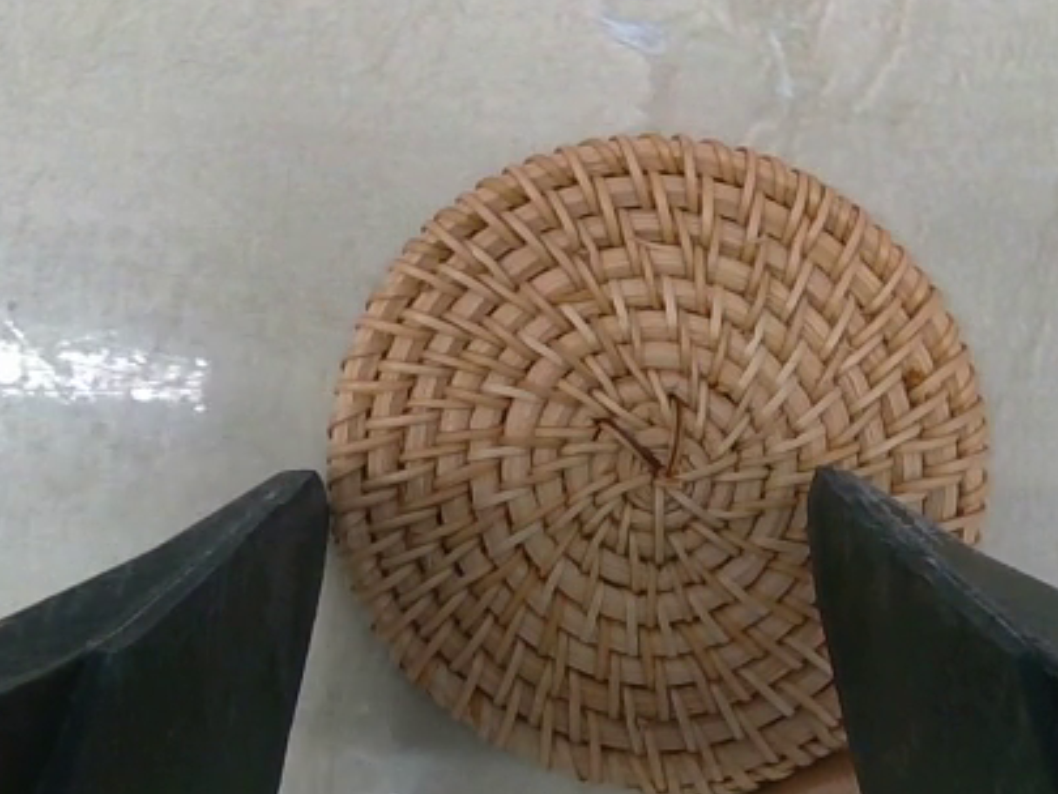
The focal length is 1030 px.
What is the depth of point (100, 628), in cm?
8.8
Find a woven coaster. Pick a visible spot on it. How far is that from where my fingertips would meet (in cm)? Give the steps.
Where the fingertips would meet: pixel (567, 495), depth: about 14.9 cm
Woven coaster: pixel (664, 408), depth: about 15.3 cm
Ahead = object depth - fingertip depth = 15.3 - 14.9 = 0.4 cm
Right of the fingertips: about 1.4 cm
Down from the fingertips: about -1.2 cm
Total distance = sqrt(ahead^2 + right^2 + down^2) = sqrt(0.4^2 + 1.4^2 + (-1.2)^2) = 1.9 cm
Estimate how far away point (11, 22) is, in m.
0.156
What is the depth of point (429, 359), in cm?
15.2
